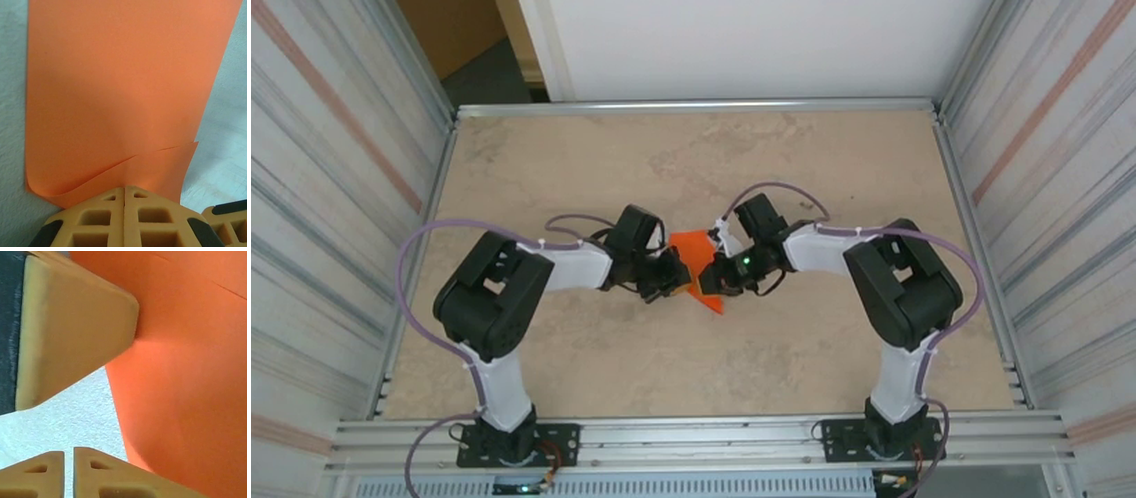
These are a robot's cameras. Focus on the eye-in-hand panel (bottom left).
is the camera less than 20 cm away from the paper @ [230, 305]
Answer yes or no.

Yes.

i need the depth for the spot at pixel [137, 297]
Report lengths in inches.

Roughly 3.9 in.

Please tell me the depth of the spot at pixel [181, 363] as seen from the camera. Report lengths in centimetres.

9.7 cm from the camera.

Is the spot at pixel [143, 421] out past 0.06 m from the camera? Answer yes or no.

Yes.

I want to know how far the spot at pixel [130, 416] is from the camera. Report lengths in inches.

Estimated at 4.5 in.

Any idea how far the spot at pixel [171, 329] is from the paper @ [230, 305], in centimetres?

I get 1.7 cm.

